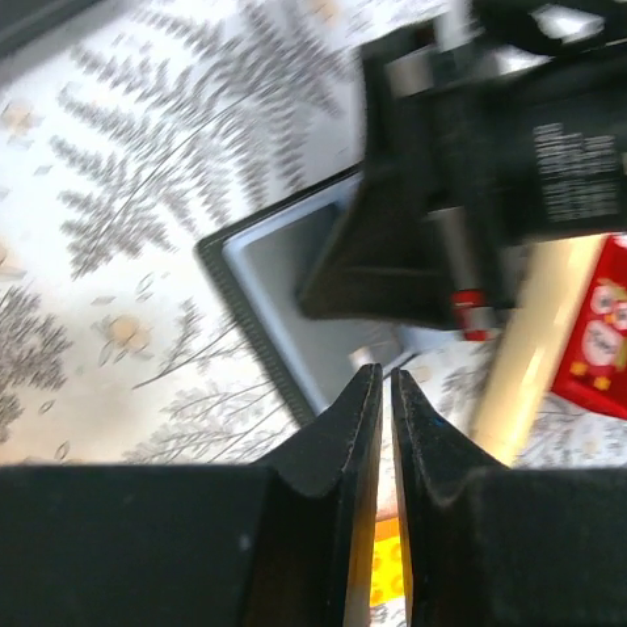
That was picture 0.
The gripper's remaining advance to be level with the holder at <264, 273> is 80 millimeters.
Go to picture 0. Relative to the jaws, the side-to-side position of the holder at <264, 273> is 55 millimeters left.
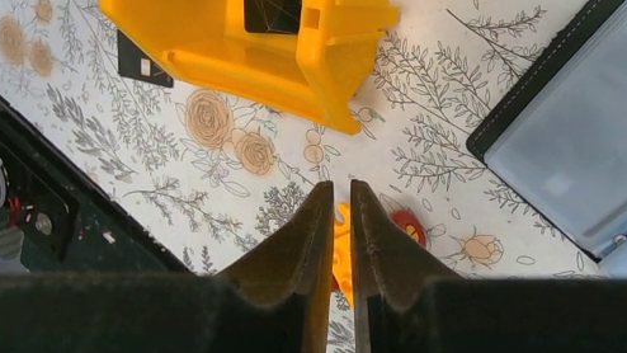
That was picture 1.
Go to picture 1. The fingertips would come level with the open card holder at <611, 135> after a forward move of 48 millimeters.
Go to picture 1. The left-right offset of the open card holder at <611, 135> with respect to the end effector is 111 millimeters right.
